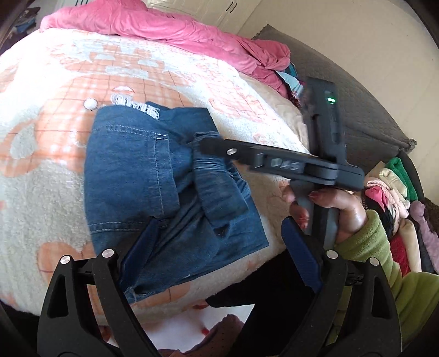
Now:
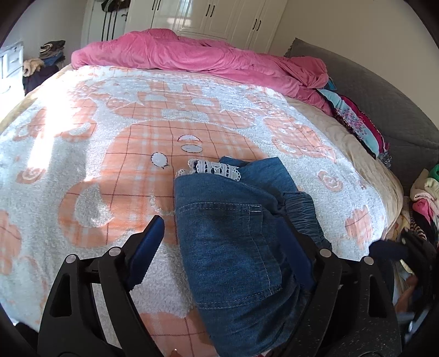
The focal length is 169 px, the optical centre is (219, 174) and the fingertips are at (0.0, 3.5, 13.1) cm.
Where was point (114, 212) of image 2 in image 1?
[40, 144]
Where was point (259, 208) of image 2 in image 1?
[165, 137]
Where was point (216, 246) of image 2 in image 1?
[114, 163]
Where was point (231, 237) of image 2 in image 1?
[132, 156]
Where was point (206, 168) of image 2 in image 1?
[125, 103]
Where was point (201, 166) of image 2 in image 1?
[121, 101]
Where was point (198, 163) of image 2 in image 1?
[119, 98]
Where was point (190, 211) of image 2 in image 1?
[99, 131]
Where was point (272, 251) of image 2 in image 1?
[174, 177]
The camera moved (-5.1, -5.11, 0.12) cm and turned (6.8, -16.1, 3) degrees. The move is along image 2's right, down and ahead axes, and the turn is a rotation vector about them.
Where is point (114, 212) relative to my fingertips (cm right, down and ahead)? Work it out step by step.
Same point in image 1: (40, 144)
Lens distortion: too large to triangulate
Estimated depth ≈ 16.2 cm
Right of the camera ≈ -11.9 cm
Down from the camera ≈ 4.3 cm
Offset = (right, down, depth) − fingertips = (-11.9, 4.3, 16.2) − (0.0, 3.5, 13.1) = (-11.9, 0.8, 3.1) cm
If I closed now, would that point be between the fingertips? no
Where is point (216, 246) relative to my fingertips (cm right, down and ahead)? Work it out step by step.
Same point in image 1: (114, 163)
Lens distortion: too large to triangulate
Estimated depth ≈ 13.6 cm
Right of the camera ≈ -0.3 cm
Down from the camera ≈ 6.2 cm
Offset = (right, down, depth) − fingertips = (-0.3, 6.2, 13.6) − (0.0, 3.5, 13.1) = (-0.3, 2.7, 0.5) cm
If I closed now, would that point be between the fingertips? no
